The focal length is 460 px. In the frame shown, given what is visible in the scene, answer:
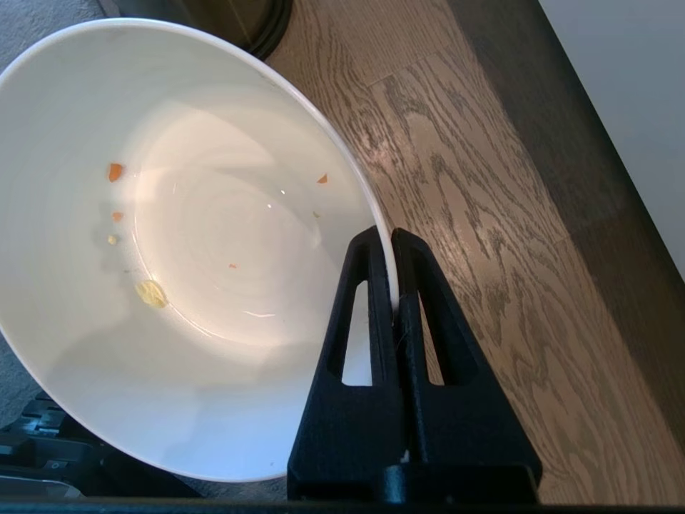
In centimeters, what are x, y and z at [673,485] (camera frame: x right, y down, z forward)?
(47.5, 32.7, 64.1)

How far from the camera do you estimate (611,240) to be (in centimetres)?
62.3

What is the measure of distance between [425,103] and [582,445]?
52.4 cm

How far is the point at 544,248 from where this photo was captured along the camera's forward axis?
2.042 ft

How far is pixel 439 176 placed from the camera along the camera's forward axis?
2.047 feet

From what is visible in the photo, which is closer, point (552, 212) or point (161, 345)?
point (161, 345)

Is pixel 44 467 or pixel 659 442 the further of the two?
pixel 659 442

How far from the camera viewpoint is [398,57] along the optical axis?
2.055ft

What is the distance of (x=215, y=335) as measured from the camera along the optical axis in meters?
0.186

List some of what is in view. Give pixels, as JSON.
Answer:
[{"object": "dish", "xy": [170, 243]}]

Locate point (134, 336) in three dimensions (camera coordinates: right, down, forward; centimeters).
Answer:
(-7.9, 3.0, 17.5)

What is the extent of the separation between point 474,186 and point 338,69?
24.4cm

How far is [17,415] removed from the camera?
0.619 m

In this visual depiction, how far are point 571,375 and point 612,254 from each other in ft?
0.582

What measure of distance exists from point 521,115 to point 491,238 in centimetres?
17.4

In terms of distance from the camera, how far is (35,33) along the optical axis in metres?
0.623

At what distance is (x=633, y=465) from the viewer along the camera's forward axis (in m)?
0.639

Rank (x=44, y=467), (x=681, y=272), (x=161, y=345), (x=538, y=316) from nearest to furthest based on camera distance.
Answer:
(x=161, y=345)
(x=44, y=467)
(x=681, y=272)
(x=538, y=316)
